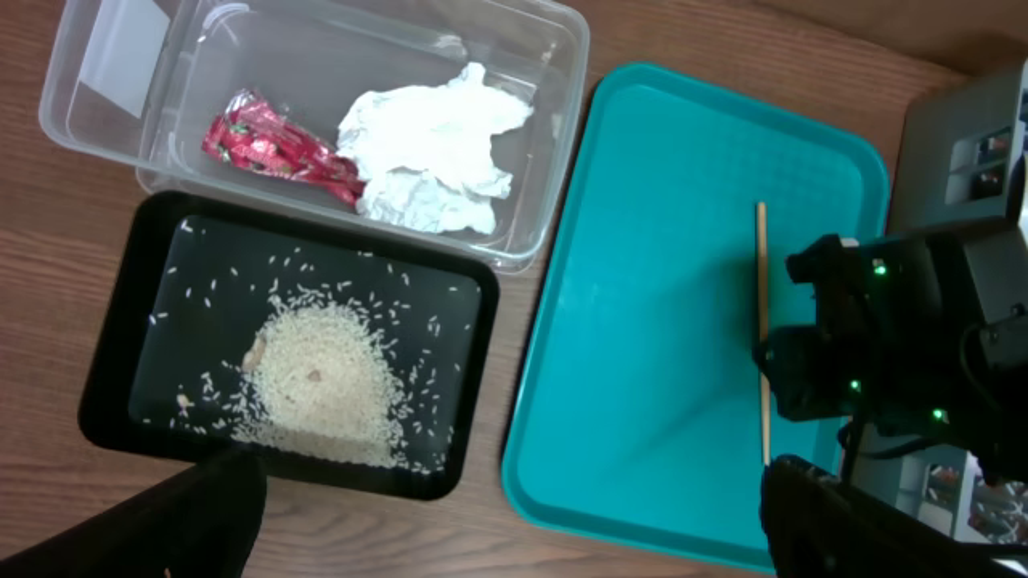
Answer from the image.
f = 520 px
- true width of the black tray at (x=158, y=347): 19.1 cm.
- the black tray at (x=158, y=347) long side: 27.7 cm.
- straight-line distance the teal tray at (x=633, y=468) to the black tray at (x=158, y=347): 40.0 cm.
